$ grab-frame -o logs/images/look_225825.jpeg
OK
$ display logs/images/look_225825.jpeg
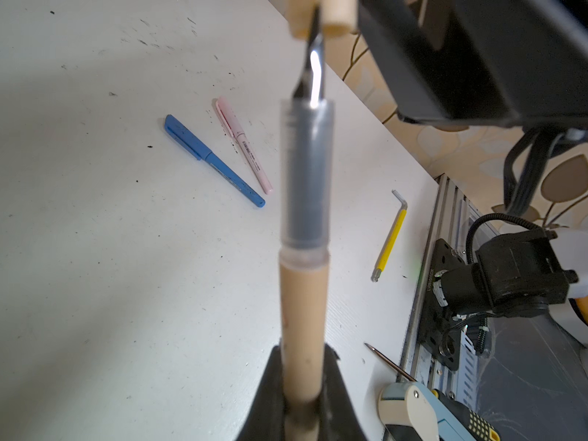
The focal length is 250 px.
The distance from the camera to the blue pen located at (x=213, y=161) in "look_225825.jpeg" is 11.1 inches.
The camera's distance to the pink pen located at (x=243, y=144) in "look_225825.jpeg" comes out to 12.3 inches.
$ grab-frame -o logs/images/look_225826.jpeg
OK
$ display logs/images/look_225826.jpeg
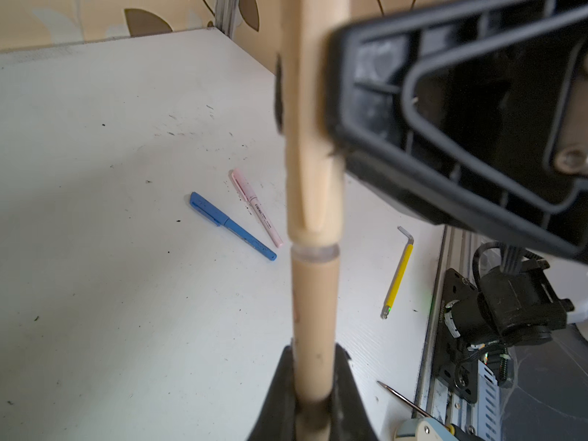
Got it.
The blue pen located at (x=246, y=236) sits 13.2 inches from the camera.
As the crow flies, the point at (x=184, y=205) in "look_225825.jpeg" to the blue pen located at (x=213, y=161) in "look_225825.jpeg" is 2.3 inches.
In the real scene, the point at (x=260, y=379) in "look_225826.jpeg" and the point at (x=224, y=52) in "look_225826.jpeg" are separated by 24.0 inches, point to point.
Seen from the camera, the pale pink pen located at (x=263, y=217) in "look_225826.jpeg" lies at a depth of 14.3 inches.
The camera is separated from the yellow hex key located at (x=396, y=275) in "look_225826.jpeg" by 15.8 inches.
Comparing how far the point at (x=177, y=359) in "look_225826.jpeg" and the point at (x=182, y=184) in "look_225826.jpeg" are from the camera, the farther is the point at (x=182, y=184) in "look_225826.jpeg".
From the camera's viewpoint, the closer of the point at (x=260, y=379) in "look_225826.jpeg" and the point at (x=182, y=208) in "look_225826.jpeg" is the point at (x=260, y=379) in "look_225826.jpeg".
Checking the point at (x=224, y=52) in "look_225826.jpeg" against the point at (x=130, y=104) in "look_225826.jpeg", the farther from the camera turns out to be the point at (x=224, y=52) in "look_225826.jpeg".
